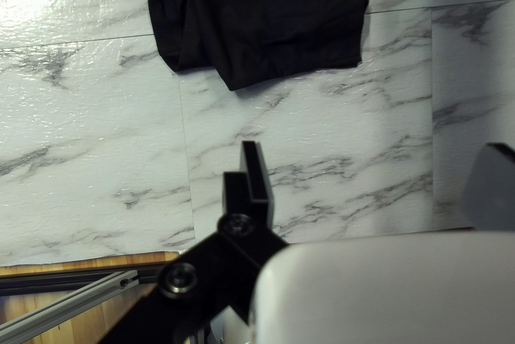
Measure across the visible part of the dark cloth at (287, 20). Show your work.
Real size: about 24.7 cm
Endpoints: (151, 20), (362, 20)
Size in the image = 362 - 151 = 211 px
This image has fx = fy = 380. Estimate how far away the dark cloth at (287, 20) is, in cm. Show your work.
Distance from the camera = focal length * real size / size in the image = 380 * 24.7 / 211 = 44.5 cm
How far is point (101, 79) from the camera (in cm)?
46.2
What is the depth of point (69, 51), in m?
0.457
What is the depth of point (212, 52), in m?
0.442
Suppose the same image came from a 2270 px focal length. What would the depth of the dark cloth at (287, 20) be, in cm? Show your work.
Distance from the camera = focal length * real size / size in the image = 2270 * 24.7 / 211 = 265.7 cm
